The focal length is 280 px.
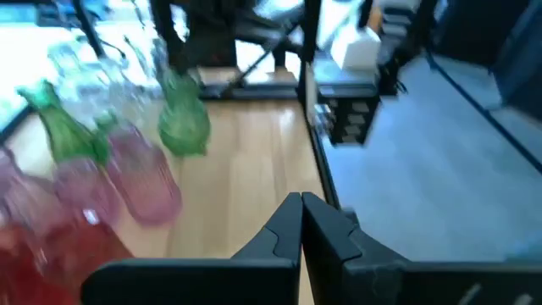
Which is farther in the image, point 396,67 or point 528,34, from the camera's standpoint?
point 528,34

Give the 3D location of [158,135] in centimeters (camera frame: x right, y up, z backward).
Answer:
(-19.3, 3.3, -45.9)

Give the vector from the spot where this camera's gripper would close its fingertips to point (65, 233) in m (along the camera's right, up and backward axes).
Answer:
(-0.163, -0.038, -0.089)

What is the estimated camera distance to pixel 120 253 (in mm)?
235

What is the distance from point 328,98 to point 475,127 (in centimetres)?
181.4

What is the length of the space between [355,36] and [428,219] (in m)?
1.870

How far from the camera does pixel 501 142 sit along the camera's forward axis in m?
1.907

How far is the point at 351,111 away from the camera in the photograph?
2.672 feet

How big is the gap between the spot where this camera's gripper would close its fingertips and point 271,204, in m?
0.440

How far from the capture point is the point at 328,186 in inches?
22.53

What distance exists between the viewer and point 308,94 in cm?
72.1

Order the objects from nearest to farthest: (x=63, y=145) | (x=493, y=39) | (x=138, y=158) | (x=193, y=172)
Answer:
1. (x=138, y=158)
2. (x=63, y=145)
3. (x=193, y=172)
4. (x=493, y=39)

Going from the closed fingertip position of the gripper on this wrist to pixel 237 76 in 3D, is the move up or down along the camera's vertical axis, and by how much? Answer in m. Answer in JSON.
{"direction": "up", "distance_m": 0.229}

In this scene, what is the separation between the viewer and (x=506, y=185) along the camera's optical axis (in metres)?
1.629

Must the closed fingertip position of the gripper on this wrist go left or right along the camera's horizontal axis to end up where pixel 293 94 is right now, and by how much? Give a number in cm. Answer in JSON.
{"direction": "right", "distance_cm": 4.7}

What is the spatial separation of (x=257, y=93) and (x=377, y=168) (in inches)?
46.45

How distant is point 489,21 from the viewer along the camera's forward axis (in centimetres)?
245.0

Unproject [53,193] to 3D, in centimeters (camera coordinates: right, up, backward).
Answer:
(-24.9, -4.3, -30.6)

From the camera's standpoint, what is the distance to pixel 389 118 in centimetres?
206.5

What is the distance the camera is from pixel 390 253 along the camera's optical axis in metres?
0.060

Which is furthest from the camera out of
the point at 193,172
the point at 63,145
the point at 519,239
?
the point at 519,239

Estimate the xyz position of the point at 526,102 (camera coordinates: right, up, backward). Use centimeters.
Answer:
(196.6, 40.9, -211.0)

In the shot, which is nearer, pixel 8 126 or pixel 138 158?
pixel 138 158

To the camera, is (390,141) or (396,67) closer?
(396,67)

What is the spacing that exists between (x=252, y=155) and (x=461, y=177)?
5.207ft

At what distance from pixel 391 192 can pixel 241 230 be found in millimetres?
1304

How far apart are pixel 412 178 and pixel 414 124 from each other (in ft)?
1.824
